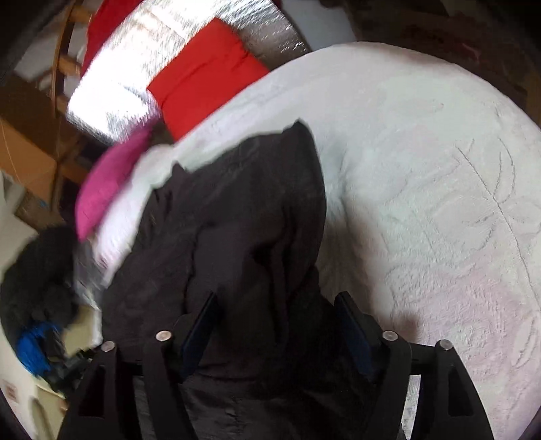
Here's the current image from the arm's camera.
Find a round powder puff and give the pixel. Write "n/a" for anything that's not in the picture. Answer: n/a
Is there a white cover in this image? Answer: Yes
